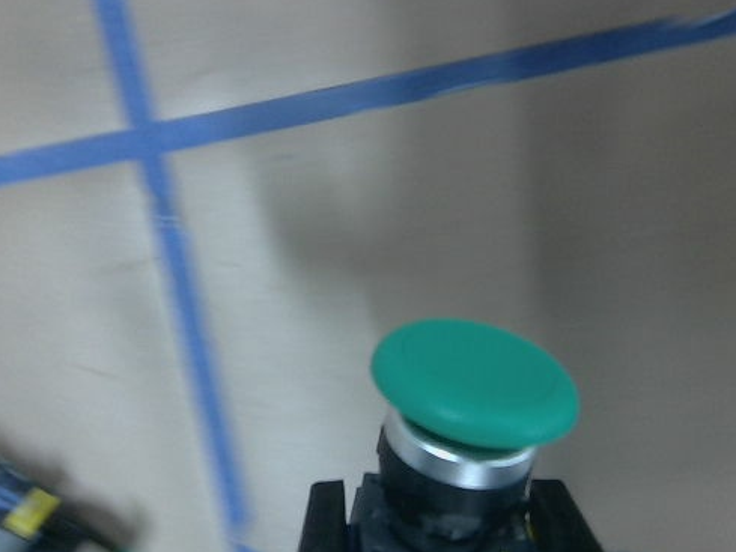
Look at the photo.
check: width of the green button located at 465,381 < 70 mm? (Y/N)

Y.

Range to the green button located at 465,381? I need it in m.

0.132 m.

